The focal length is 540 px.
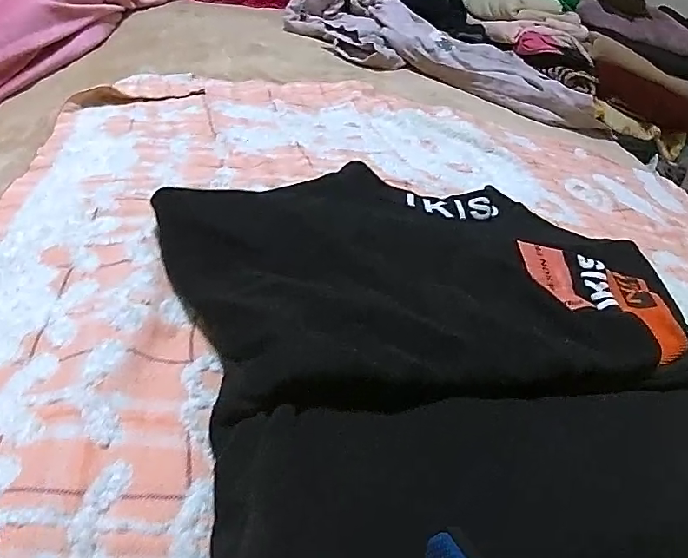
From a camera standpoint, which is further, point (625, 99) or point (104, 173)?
point (625, 99)

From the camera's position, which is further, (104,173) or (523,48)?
(523,48)

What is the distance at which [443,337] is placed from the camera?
0.255m

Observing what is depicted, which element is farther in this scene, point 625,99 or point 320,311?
point 625,99

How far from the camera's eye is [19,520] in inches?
5.70

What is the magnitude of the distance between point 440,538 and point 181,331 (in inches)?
7.00

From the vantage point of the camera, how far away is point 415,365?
9.27 inches

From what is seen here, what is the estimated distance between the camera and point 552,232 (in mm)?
431

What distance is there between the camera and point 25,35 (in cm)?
58.7

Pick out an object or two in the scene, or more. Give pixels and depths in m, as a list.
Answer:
- black garment (477, 473): 0.207 m
- peach-and-white blanket (59, 369): 0.210 m

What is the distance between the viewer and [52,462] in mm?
169

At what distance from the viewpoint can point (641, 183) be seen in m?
0.780

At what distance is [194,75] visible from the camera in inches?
26.97

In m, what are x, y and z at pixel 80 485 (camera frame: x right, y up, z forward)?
(-0.093, -0.073, 0.164)

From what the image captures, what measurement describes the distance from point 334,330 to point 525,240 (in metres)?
0.223

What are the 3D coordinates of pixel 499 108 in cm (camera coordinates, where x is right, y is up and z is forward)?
(29.3, 31.5, 91.4)

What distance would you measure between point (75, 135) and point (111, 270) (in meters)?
0.236

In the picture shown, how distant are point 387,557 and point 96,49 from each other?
917 millimetres
